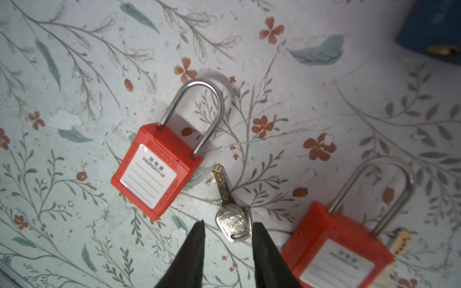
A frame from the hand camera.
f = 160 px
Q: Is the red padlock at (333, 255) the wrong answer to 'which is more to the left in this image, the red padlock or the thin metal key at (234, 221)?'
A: yes
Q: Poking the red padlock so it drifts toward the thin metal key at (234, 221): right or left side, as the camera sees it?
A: right
